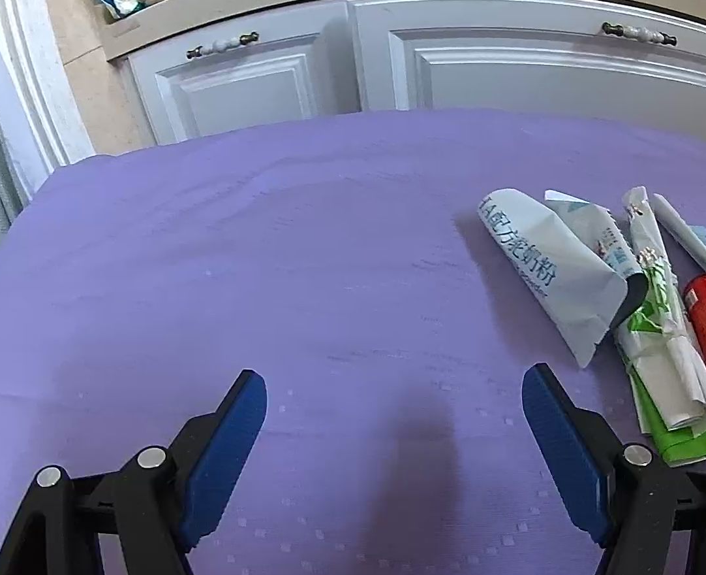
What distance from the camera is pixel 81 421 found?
162 millimetres

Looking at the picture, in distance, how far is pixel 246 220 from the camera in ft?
0.843

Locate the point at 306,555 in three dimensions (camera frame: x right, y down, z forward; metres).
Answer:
(-0.018, 0.090, 0.114)

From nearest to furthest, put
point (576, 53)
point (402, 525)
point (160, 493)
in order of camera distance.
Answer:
point (160, 493) → point (402, 525) → point (576, 53)

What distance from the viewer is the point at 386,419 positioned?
5.78 inches

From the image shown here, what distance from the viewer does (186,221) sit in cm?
27.0

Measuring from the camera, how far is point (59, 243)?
28.8 cm

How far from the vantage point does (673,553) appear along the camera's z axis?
8.1 centimetres

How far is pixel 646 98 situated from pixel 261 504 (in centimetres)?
65.3

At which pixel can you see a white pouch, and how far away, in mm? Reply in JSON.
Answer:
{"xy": [544, 262], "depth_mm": 161}

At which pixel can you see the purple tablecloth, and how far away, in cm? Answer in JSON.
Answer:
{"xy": [256, 257], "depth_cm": 22.8}

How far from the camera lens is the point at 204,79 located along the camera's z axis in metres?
0.546

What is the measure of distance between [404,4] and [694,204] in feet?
1.313

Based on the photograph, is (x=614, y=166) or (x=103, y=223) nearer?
(x=614, y=166)

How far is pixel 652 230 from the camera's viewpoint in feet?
0.539

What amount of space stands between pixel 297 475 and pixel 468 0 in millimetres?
514

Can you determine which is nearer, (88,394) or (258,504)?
(258,504)

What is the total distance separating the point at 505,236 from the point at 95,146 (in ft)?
2.063

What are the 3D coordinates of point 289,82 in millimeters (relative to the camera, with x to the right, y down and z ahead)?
(-101, -304, 540)
